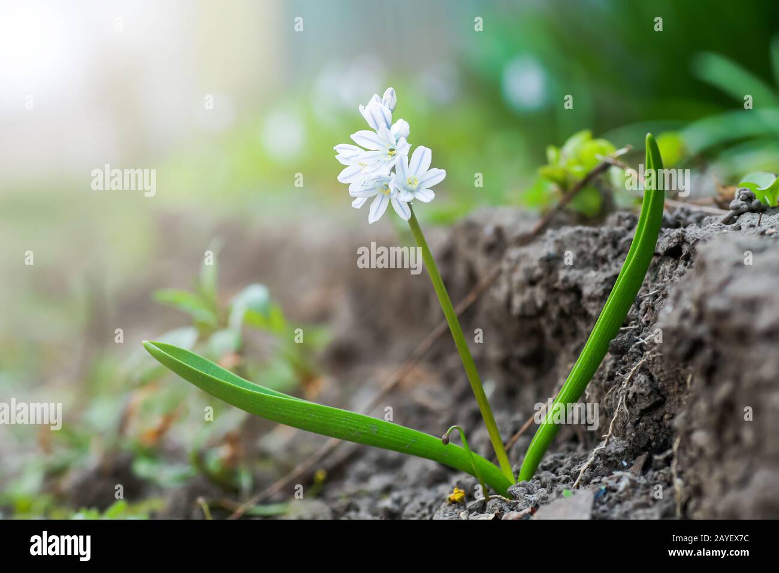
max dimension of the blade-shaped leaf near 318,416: 12.0cm.
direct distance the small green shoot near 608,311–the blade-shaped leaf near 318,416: 9.6cm.
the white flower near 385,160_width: 3.0cm.
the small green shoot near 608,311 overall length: 11.1cm.
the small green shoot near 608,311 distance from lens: 25.8cm.
